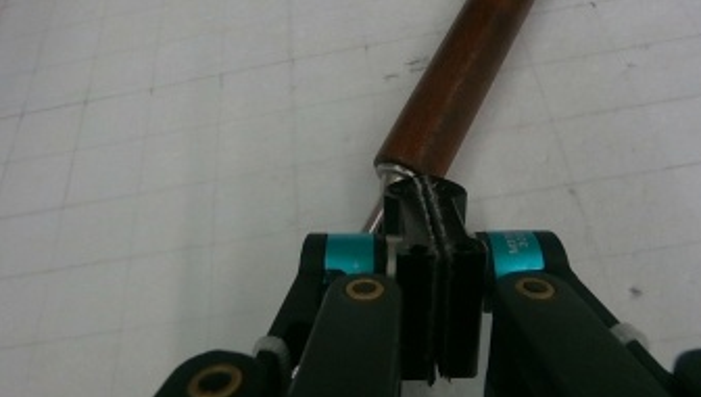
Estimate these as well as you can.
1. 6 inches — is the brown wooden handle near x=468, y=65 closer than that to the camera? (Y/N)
Y.
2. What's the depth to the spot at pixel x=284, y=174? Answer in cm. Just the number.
12.9
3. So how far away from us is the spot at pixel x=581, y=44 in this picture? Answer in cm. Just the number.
12.6
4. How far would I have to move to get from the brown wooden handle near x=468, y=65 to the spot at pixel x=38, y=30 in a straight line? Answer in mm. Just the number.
170
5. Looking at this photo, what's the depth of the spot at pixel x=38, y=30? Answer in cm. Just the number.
17.9
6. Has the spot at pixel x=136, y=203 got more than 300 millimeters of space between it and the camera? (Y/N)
N.
